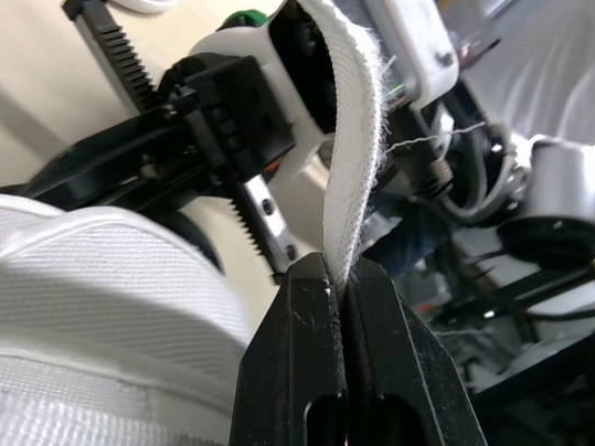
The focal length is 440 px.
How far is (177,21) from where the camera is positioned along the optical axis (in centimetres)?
29.8

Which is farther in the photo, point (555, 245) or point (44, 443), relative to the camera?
point (555, 245)

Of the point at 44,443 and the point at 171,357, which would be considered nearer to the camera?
the point at 44,443

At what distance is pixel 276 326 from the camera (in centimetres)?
6.8

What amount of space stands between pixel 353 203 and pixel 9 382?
0.066m

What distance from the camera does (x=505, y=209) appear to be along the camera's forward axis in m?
0.281

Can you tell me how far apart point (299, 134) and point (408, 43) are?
5.4cm

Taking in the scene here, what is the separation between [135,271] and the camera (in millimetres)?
97

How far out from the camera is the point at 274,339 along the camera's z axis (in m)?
0.065

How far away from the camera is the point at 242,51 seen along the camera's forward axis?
5.97 inches

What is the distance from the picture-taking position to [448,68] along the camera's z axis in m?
0.120

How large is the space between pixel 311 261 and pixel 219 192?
81mm

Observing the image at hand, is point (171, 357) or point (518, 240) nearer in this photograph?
point (171, 357)

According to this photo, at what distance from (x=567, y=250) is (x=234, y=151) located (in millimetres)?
240

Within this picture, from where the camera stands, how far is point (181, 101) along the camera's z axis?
0.135 meters

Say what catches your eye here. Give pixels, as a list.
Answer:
- white strap [351, 156]

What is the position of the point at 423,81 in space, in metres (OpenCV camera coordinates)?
(0.033, -0.038, 0.117)

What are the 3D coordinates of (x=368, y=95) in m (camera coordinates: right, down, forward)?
(0.014, -0.025, 0.086)
